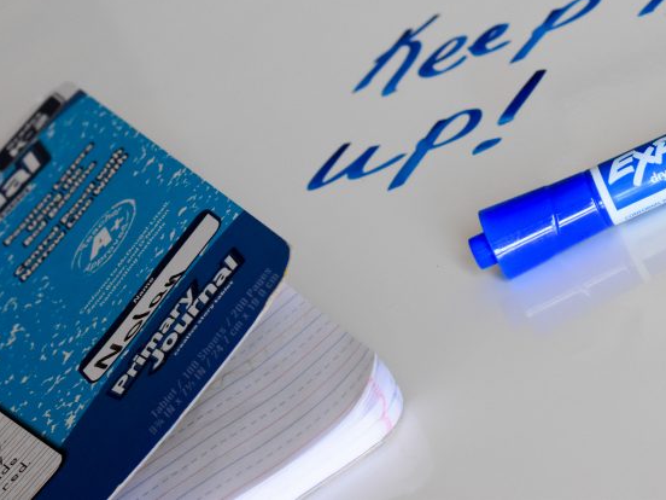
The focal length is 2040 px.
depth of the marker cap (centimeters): 48
